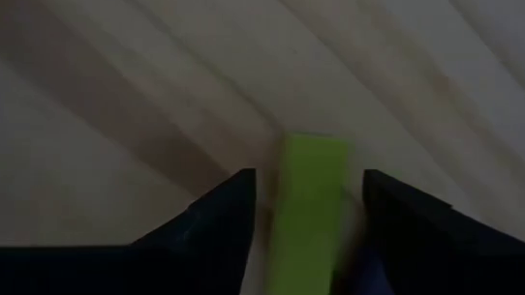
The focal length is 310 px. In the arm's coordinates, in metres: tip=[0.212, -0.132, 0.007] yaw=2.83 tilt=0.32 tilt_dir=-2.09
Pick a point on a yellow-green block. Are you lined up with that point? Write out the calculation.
Yellow-green block: pixel (311, 206)
Where the gripper would land: (307, 179)
Offset right in the picture: about 0.001 m
Offset up in the picture: about -0.010 m
Picture right, in the arm's axes = (cos(yaw), sin(yaw)) = (cos(2.83), sin(2.83)) = (-0.952, 0.307)
Picture up, in the arm's axes = (-sin(yaw), cos(yaw)) = (-0.307, -0.952)
Move = offset right * picture right + offset up * picture up = 0.001 * (-0.952, 0.307) + (-0.010) * (-0.307, -0.952) = (0.002, 0.010) m
New position = tip + move = (0.212, -0.132) + (0.002, 0.010) = (0.214, -0.122) m
Distance to move = sqrt(0.002^2 + 0.010^2) = 0.010 m
Lined up (within 0.02 m)? 0.010 < 0.02, so yes
